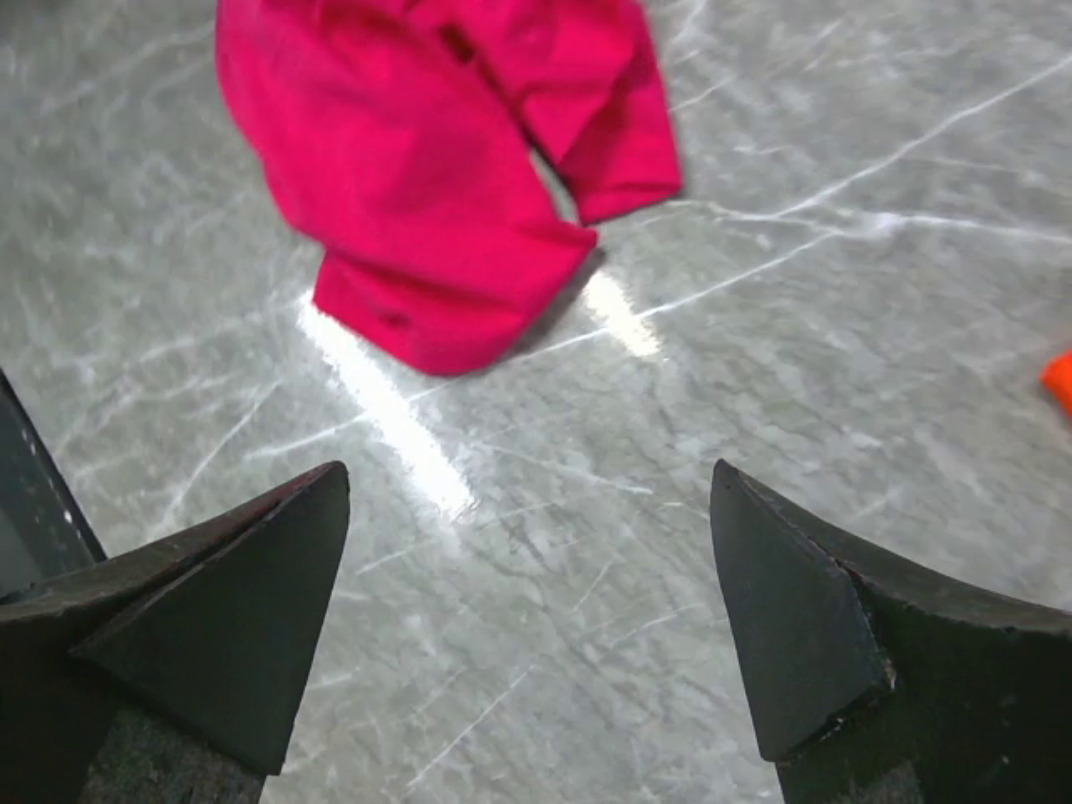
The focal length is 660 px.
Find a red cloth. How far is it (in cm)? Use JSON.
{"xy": [386, 113], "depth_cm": 31.3}
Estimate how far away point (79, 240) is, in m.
0.416
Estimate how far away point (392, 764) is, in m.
0.325
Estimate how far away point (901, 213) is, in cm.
31.0
